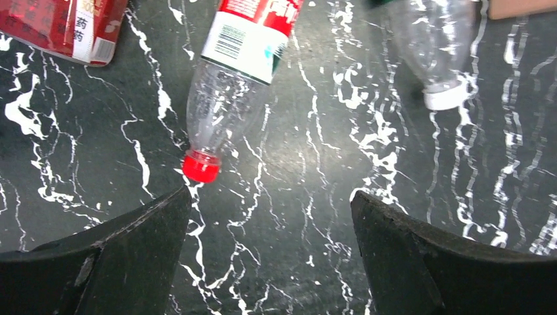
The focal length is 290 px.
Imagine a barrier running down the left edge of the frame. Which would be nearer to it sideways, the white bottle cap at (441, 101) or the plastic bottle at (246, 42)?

the plastic bottle

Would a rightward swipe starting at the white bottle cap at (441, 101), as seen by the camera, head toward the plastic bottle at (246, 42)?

no

